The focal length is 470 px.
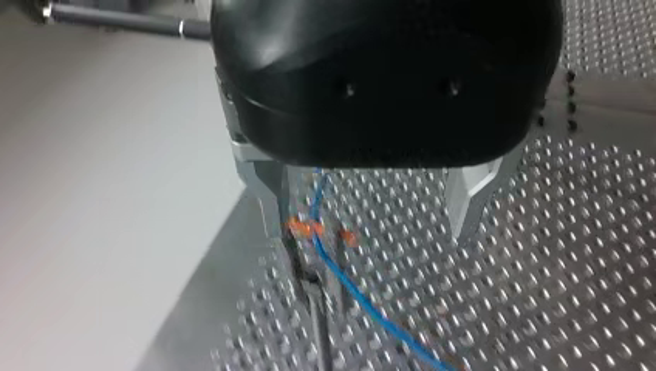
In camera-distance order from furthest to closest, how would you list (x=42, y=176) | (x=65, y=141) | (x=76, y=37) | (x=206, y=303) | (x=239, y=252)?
(x=76, y=37), (x=65, y=141), (x=42, y=176), (x=239, y=252), (x=206, y=303)

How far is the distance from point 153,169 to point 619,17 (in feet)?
1.99

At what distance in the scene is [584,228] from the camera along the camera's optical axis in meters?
0.39

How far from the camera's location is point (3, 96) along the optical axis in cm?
57.2

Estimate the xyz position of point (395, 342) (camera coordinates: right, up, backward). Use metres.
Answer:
(0.044, -0.101, -0.325)

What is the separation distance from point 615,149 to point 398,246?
0.24 m

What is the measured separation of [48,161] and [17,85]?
180mm

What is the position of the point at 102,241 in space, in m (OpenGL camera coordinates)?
(-0.196, -0.040, -0.405)

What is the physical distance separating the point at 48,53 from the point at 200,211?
396mm

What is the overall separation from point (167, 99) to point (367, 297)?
1.146ft

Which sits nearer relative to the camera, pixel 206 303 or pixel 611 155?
pixel 206 303

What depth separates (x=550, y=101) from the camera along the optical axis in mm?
502

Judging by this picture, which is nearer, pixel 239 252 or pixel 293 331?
pixel 293 331

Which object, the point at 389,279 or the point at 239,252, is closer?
the point at 389,279

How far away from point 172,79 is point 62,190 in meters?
0.20

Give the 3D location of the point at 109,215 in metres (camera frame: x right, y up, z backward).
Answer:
(-0.201, -0.018, -0.425)

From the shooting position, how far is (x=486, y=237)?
38.2cm

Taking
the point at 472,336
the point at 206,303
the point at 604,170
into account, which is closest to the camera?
the point at 472,336

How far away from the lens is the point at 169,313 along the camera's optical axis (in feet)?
1.15

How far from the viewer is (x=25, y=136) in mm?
511

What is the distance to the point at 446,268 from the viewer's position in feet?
1.19

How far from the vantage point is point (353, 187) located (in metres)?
0.43

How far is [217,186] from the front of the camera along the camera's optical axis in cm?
45.0
